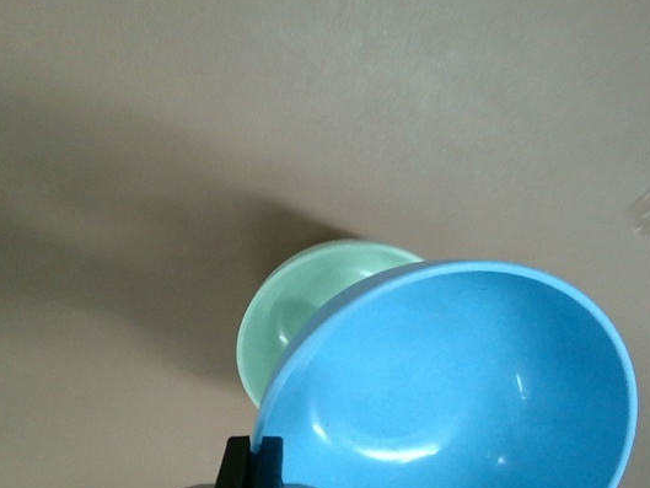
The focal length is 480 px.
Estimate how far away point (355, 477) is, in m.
0.193
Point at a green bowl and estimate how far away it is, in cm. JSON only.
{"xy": [288, 322], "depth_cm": 30.3}
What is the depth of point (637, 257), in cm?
33.3
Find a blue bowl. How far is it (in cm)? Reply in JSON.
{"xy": [466, 403], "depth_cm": 19.3}
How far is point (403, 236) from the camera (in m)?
0.315
